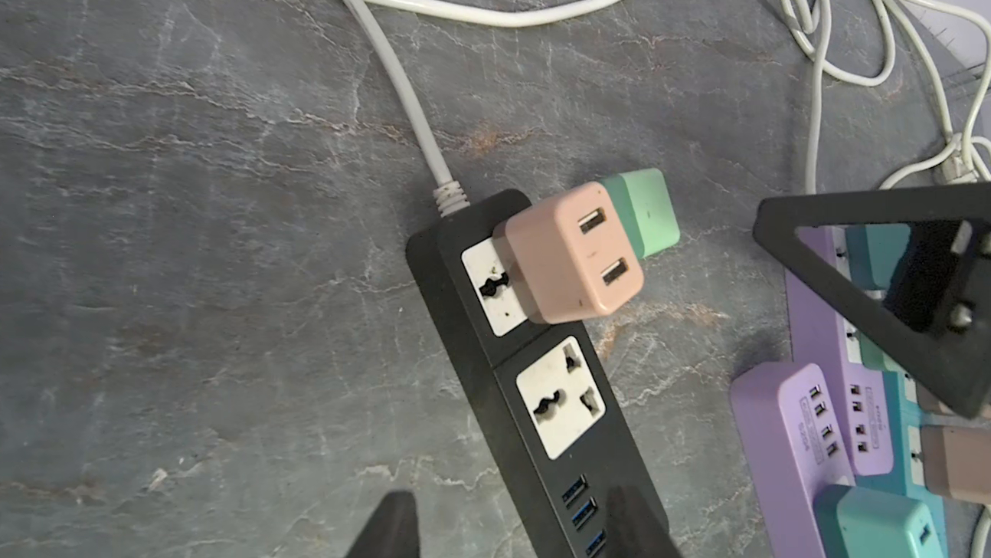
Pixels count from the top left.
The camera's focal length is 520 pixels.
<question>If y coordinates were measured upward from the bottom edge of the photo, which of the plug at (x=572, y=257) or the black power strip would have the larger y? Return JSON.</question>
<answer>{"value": "the plug"}</answer>
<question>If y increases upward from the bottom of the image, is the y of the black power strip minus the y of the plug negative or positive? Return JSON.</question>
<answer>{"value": "negative"}</answer>
